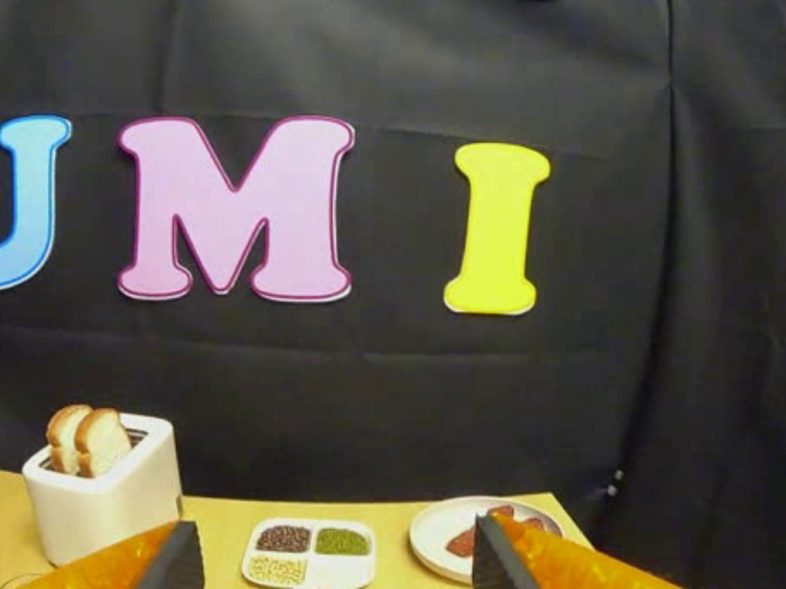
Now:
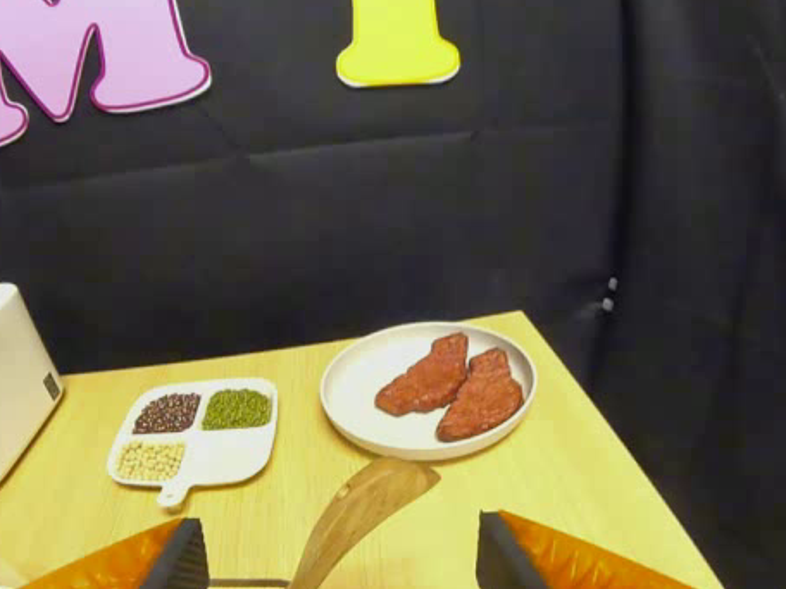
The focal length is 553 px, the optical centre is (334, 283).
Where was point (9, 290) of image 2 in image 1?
[166, 426]
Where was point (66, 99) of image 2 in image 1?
[228, 276]
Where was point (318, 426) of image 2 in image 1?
[407, 560]
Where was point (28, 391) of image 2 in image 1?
[168, 506]
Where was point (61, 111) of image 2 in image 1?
[222, 285]
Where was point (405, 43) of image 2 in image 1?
[499, 281]
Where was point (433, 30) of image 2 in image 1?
[521, 271]
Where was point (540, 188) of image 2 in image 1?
[576, 395]
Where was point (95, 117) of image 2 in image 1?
[249, 297]
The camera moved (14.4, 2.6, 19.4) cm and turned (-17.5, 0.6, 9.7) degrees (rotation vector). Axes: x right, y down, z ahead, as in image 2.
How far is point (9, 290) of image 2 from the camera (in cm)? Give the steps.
In image 1: (166, 426)
Lens distortion: too large to triangulate
Depth: about 52.8 cm
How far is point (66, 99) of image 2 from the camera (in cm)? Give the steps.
In image 1: (228, 276)
Lens distortion: too large to triangulate
Depth: about 59.1 cm
